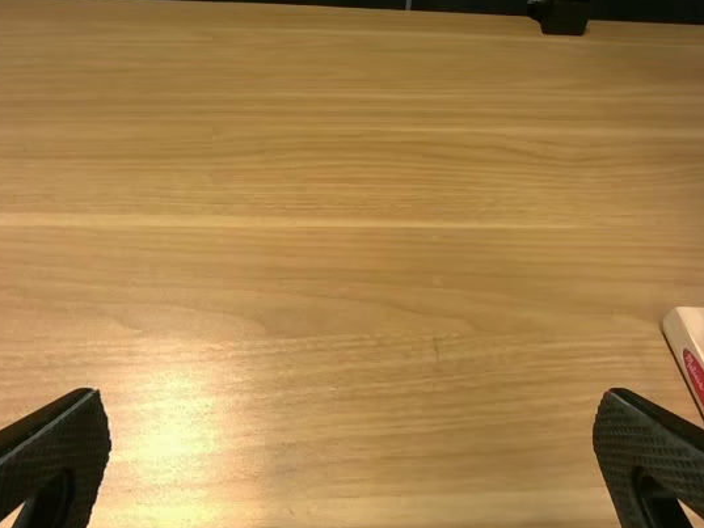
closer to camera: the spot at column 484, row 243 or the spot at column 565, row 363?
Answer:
The spot at column 565, row 363.
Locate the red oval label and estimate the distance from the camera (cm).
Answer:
column 703, row 389, 23.6 cm
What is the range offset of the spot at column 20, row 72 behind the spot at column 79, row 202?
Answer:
About 10.4 cm.
